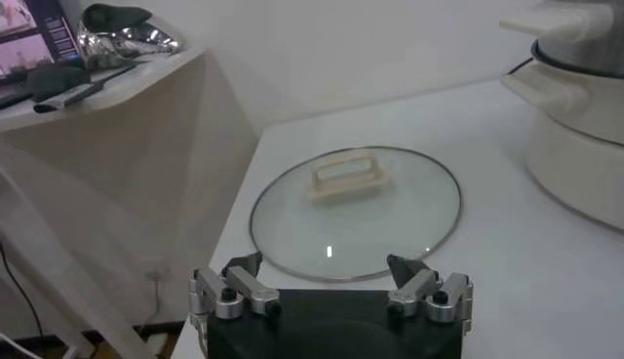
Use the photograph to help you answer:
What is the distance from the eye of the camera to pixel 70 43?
63.8cm

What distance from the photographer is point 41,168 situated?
84.8 centimetres

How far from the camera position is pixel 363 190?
1.484 feet

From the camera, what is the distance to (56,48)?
64.5 cm

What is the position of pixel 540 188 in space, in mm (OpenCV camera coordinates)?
(270, 9, 378)

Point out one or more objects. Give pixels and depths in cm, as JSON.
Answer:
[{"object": "cover", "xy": [356, 211], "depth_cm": 42.0}]

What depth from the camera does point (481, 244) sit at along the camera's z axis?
0.331 meters

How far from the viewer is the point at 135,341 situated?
1099mm

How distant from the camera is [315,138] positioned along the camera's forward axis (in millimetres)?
637

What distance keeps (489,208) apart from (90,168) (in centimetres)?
93.0

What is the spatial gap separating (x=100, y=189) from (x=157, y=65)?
540mm

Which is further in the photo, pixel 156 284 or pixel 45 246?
pixel 156 284

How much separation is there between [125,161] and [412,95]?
0.733 m

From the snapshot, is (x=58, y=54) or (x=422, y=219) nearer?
(x=422, y=219)

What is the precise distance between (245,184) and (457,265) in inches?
13.85

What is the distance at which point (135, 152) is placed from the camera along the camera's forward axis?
2.669ft

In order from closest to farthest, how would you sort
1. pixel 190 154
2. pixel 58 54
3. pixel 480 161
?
1. pixel 480 161
2. pixel 58 54
3. pixel 190 154

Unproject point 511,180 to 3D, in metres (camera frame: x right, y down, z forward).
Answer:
(0.249, 0.000, 0.401)
